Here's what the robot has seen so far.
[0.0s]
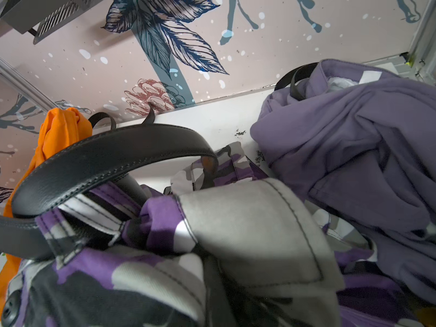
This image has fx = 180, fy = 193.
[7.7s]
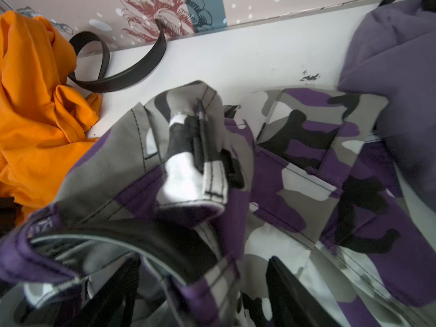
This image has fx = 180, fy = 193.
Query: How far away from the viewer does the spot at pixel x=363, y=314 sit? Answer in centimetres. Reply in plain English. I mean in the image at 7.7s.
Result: The distance between the lens and the spot at pixel x=363, y=314 is 17.2 centimeters.
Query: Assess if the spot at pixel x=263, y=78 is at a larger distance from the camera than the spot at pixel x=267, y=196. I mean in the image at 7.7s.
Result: Yes
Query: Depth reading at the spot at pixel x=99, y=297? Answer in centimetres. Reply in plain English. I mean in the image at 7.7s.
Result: The camera's distance to the spot at pixel x=99, y=297 comes out to 6.4 centimeters.
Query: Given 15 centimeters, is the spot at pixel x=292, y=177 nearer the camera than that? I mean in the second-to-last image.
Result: No
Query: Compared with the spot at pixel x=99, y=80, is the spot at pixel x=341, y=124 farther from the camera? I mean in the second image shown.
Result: No
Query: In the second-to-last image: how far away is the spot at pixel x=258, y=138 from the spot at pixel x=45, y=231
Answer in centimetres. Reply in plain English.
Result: The direct distance between the spot at pixel x=45, y=231 and the spot at pixel x=258, y=138 works out to 35.5 centimeters.
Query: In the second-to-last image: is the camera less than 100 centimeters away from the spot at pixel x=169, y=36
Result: Yes
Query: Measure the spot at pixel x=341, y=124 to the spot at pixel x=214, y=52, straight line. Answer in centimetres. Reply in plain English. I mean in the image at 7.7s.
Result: distance from the spot at pixel x=341, y=124 to the spot at pixel x=214, y=52 is roughly 30.2 centimeters
